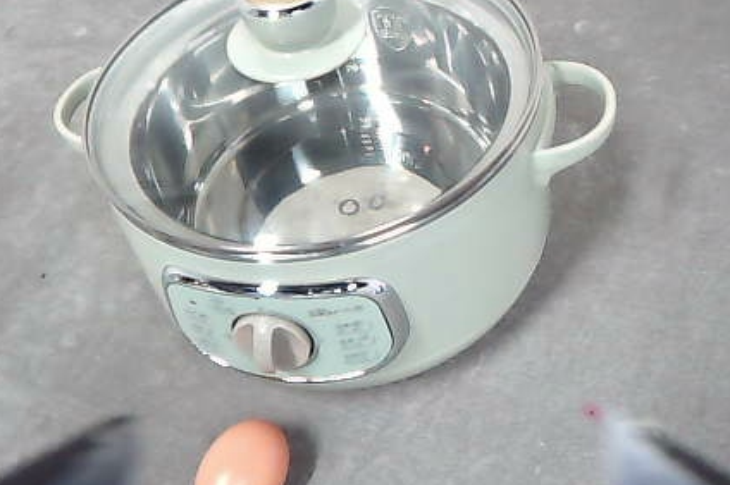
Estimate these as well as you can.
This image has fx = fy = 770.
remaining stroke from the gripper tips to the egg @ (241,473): 21 centimetres
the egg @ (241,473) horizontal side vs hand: left
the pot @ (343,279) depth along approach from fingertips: 21 centimetres
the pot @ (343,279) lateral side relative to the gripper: left
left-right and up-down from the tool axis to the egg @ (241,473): left 7 centimetres / down 16 centimetres
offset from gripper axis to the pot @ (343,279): left 2 centimetres / down 5 centimetres
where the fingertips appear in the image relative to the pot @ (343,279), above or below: below
